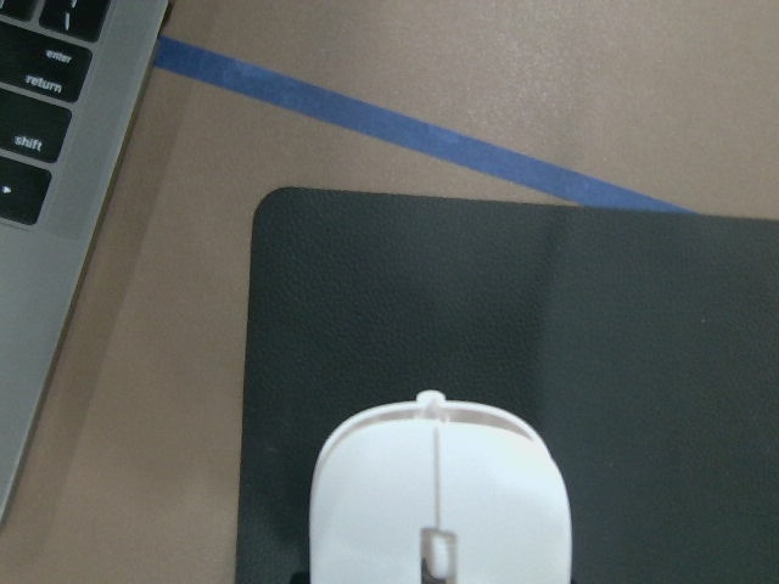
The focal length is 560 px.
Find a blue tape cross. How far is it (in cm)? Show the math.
Pixel: (245, 78)
Endpoints: (158, 50), (647, 210)
Span in the image = √((647 − 158)² + (210 − 50)²) = 515 px
True span ≈ 16.4 cm
Depth = focal length × true span ÷ span in the image = 560 × 16.4 ÷ 515 = 17.8 cm
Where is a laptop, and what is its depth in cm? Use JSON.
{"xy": [77, 57], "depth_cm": 16.3}
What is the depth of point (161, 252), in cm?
17.0
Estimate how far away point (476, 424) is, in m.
0.13
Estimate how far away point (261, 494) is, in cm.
17.0
